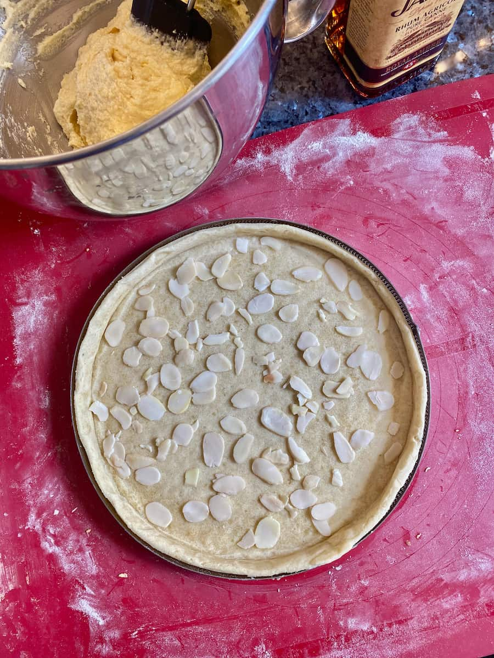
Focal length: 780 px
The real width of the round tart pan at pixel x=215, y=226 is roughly 24.3cm.
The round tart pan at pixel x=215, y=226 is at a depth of 53.7cm.
